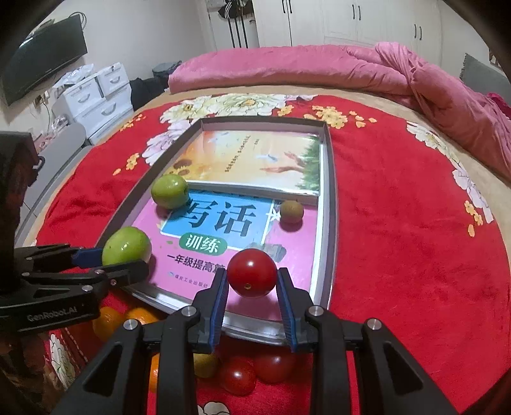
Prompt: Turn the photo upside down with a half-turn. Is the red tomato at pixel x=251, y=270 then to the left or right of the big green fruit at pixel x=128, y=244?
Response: left

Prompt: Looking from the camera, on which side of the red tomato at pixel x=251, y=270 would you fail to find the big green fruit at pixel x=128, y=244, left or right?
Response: right

